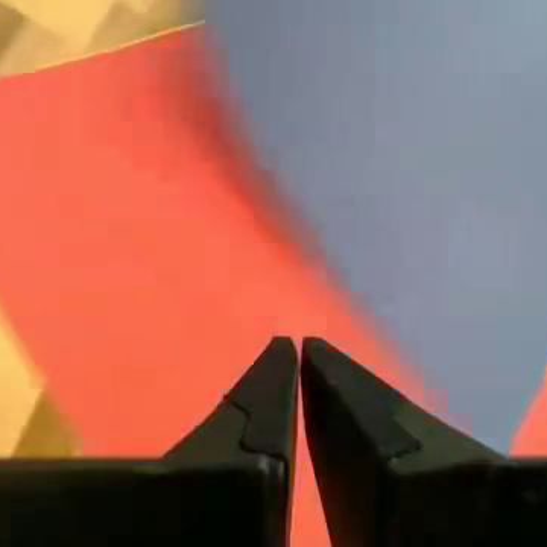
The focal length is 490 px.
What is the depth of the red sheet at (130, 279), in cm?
20.5
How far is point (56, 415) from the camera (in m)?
0.17
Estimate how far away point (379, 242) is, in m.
0.26
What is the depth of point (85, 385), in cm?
17.9
